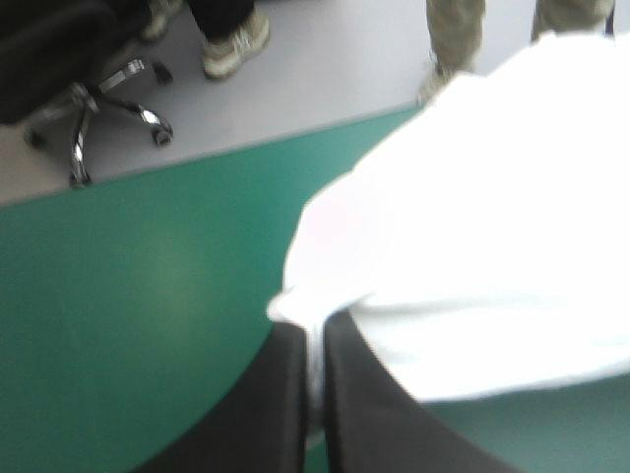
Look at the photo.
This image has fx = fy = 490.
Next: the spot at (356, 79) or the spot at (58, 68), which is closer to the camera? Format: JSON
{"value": "spot at (58, 68)"}
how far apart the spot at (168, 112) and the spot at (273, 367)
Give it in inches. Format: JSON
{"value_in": 67.3}
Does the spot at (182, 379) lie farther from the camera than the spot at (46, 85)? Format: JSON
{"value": false}
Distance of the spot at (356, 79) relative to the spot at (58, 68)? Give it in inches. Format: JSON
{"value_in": 34.3}
